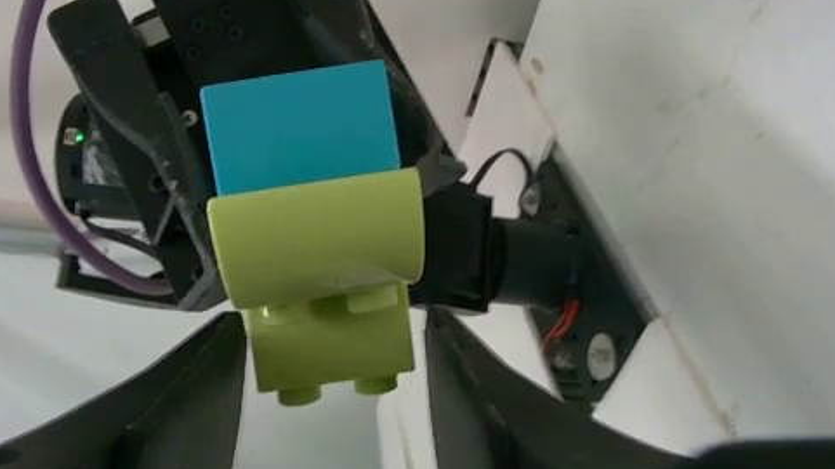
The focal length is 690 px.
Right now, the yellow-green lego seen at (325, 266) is 3.1 cm from the gripper tips.
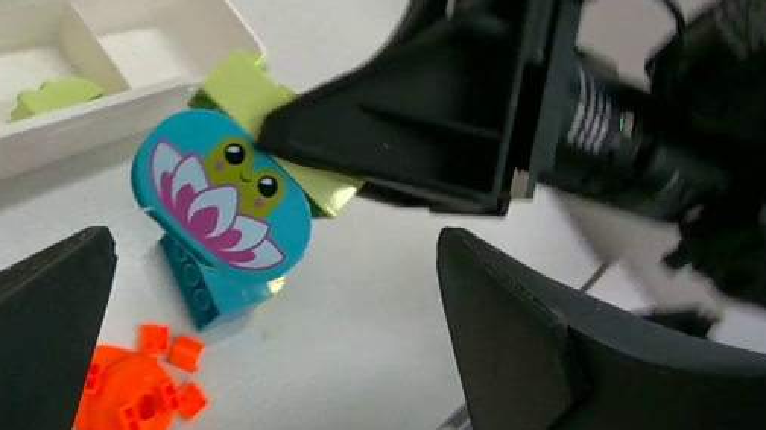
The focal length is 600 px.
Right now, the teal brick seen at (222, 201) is 4.4 cm from the gripper tips.
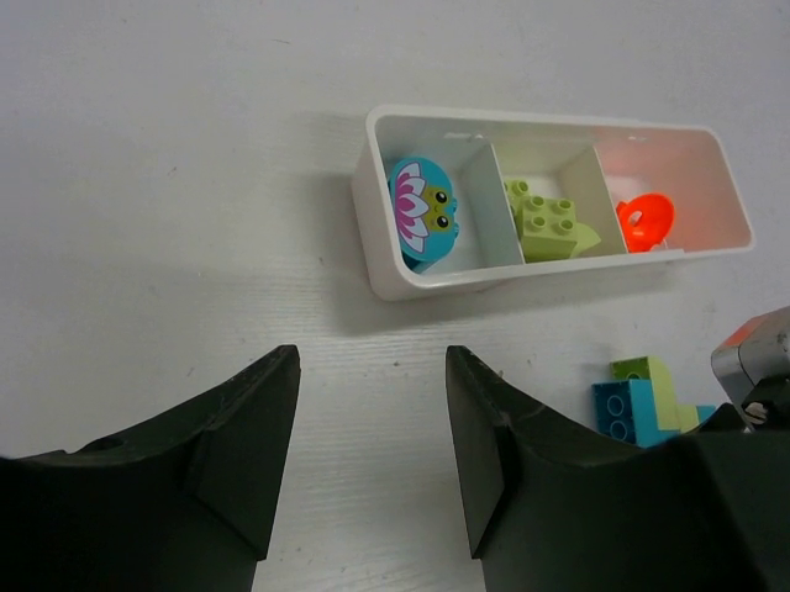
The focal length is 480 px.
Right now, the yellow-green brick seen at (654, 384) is 23.5 cm from the gripper tips.
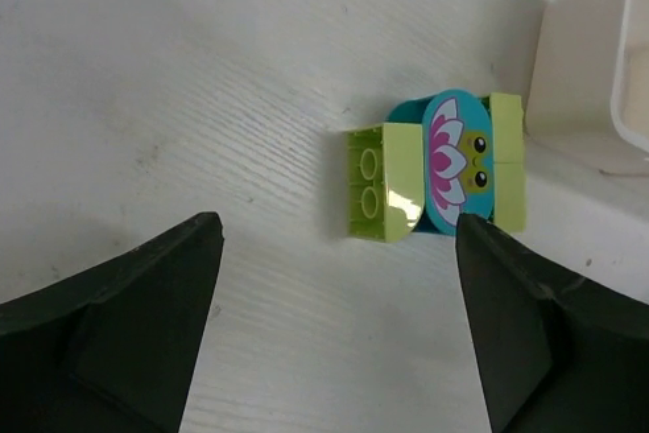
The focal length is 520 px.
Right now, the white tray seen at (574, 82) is 15.7 cm from the gripper tips.
